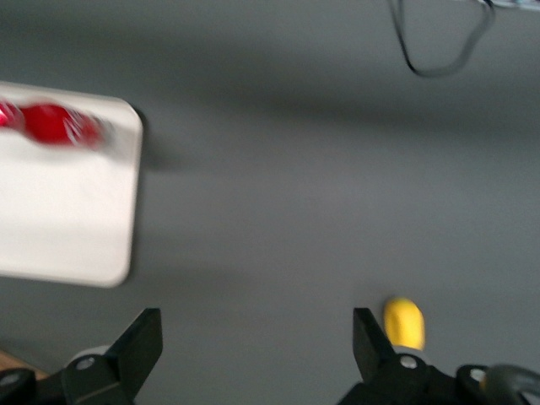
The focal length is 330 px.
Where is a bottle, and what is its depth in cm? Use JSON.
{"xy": [47, 122], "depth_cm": 34.1}
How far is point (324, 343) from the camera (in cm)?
50.9
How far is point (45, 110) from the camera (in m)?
0.340
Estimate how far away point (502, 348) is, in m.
0.529
